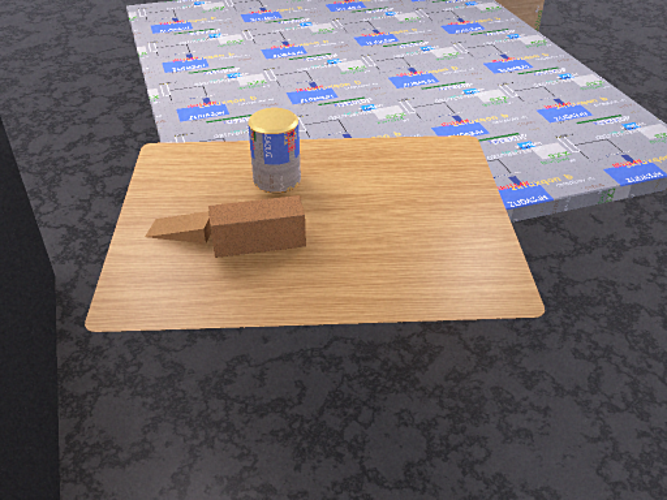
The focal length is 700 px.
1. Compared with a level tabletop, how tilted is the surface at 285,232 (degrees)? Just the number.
90
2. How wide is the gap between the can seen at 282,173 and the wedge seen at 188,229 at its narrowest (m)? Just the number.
0.10
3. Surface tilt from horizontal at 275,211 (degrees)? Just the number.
1
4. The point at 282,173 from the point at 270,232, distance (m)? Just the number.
0.14
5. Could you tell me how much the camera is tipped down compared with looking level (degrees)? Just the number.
40
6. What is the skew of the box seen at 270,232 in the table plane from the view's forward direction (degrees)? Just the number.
79
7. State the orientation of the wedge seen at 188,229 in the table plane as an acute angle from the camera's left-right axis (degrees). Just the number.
10
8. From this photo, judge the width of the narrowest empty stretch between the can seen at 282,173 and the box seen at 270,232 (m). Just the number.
0.08
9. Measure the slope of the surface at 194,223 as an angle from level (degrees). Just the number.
16
